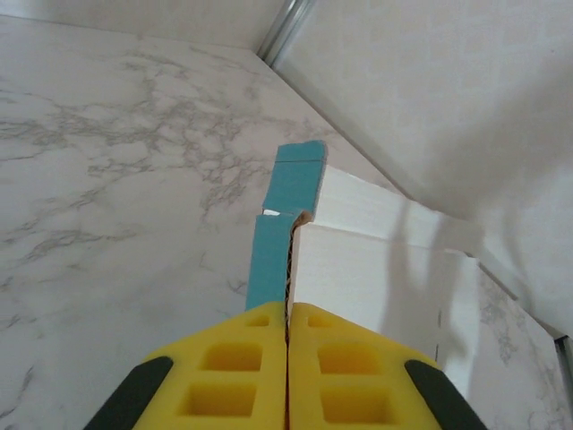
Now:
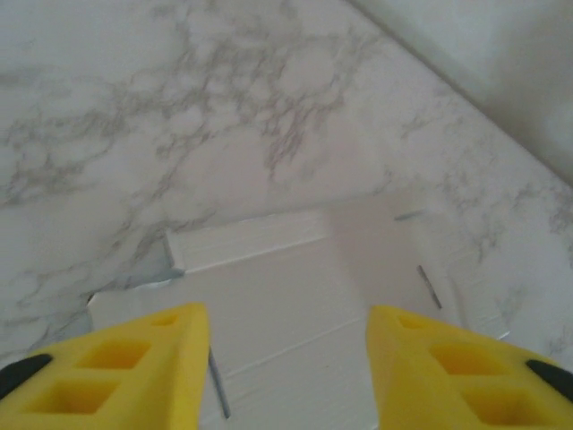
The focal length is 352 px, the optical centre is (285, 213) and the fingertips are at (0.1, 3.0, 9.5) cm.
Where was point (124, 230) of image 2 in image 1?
[23, 230]
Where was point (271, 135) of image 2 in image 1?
[212, 182]
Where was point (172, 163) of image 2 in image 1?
[102, 182]
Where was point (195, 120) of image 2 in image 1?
[138, 153]
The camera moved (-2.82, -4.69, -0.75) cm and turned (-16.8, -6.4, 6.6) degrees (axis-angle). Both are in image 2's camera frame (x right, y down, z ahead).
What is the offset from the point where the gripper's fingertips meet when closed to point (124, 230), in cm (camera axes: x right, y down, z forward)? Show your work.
Match in image 1: (23, 230)
Lens distortion: small
Corrected for the turn = (23, 230) rotated by (16.8, 6.4, -6.6) degrees = (74, 154)
Shift in y = 154 − 230 = -76 px
Pixels from centre = 154 − 213 = -59 px
Depth = (focal length × move down − pixels from centre × move ahead) / shift = (352 × (-4.69) − (-59) × (-0.75)) / (-76) = (-1650.88 − 44.25) / (-76) = -1695.13 / (-76) = 22.3 cm
Right of the camera = (x − centre x) × depth / focal length = (124 − 285) × 22.3 / 352 = -10.2 cm
Down from the camera = (y − centre y) × depth / focal length = (230 − 213) × 22.3 / 352 = 1.1 cm
Offset = (right, down, depth) − fingertips = (-10.2, 1.1, 22.3) − (0.1, 3.0, 9.5) = (-10.3, -1.9, 12.8) cm
Between the fingers? no
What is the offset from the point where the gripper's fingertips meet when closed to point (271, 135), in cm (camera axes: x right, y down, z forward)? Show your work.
Match in image 1: (212, 182)
Lens distortion: small
Corrected for the turn = (212, 182) rotated by (16.8, 6.4, -6.6) degrees = (239, 81)
Shift in y = 81 − 135 = -54 px
Pixels from centre = 81 − 213 = -132 px
Depth = (focal length × move down − pixels from centre × move ahead) / shift = (352 × (-4.69) − (-132) × (-0.75)) / (-54) = (-1650.88 − 99) / (-54) = -1749.88 / (-54) = 32.4 cm
Right of the camera = (x − centre x) × depth / focal length = (271 − 285) × 32.4 / 352 = -1.3 cm
Down from the camera = (y − centre y) × depth / focal length = (135 − 213) × 32.4 / 352 = -7.2 cm
Offset = (right, down, depth) − fingertips = (-1.3, -7.2, 32.4) − (0.1, 3.0, 9.5) = (-1.4, -10.2, 22.9) cm
Between the fingers? no
